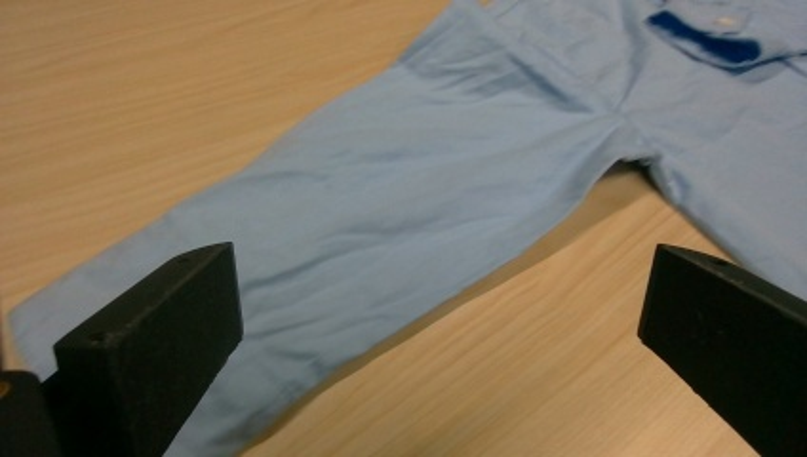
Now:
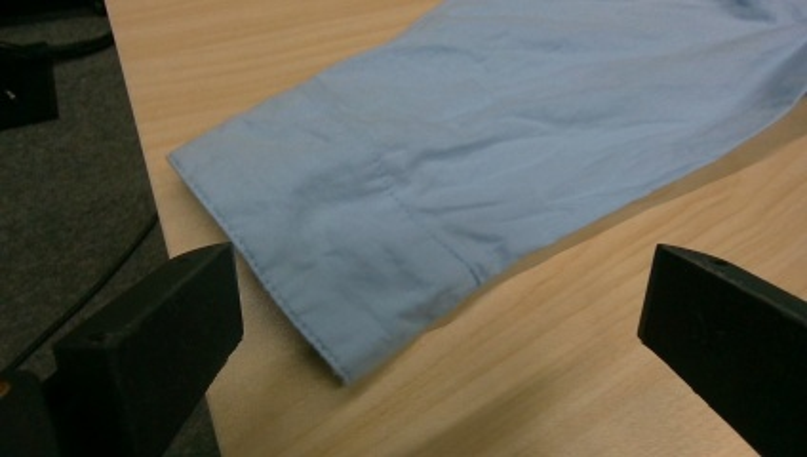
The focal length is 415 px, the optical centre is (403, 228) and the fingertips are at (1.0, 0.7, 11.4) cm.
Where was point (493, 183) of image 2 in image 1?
[317, 301]
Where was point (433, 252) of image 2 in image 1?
[249, 377]
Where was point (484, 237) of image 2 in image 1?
[301, 354]
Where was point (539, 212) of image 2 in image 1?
[357, 323]
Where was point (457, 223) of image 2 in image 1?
[277, 345]
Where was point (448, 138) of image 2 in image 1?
[276, 264]
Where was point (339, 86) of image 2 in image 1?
[186, 222]
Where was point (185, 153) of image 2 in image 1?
[22, 311]
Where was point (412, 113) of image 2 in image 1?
[247, 242]
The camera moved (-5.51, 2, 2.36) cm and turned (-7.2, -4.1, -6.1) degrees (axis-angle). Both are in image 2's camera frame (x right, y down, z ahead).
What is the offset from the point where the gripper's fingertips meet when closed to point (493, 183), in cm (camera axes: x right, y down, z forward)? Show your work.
Match in image 1: (317, 301)
Lens distortion: small
Without the rotation = (317, 301) rotated by (7.2, 4.1, 6.1) degrees = (344, 240)
Parallax in x = 344 - 493 = -149 px
Pixels from centre = 344 - 403 = -59 px
Depth = (focal length × move right - pixels from centre × move ahead) / parallax = (415 × (-5.51) - (-59) × 2.36) / (-149) = (-2286.65 - (-139.24)) / (-149) = -2147.41 / (-149) = 14.4 cm
Right of the camera = (x - centre x) × depth / focal length = (493 - 403) × 14.4 / 415 = 3.1 cm
Down from the camera = (y - centre y) × depth / focal length = (183 - 228) × 14.4 / 415 = -1.6 cm
From the fingertips = (right, down, depth) - fingertips = (3.1, -1.6, 14.4) - (1.0, 0.7, 11.4) = (2.1, -2.3, 3.0) cm
Between the fingers? no
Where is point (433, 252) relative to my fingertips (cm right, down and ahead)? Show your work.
Match in image 1: (249, 377)
Lens distortion: small
Without the rotation = (249, 377) rotated by (7.2, 4.1, 6.1) degrees = (275, 303)
Parallax in x = 275 - 433 = -158 px
Pixels from centre = 275 - 403 = -128 px
Depth = (focal length × move right - pixels from centre × move ahead) / parallax = (415 × (-5.51) - (-128) × 2.36) / (-158) = (-2286.65 - (-302.08)) / (-158) = -1984.57 / (-158) = 12.6 cm
Right of the camera = (x - centre x) × depth / focal length = (433 - 403) × 12.6 / 415 = 0.9 cm
Down from the camera = (y - centre y) × depth / focal length = (252 - 228) × 12.6 / 415 = 0.7 cm
From the fingertips = (right, down, depth) - fingertips = (0.9, 0.7, 12.6) - (1.0, 0.7, 11.4) = (-0.1, 0.0, 1.2) cm
Between the fingers? maybe
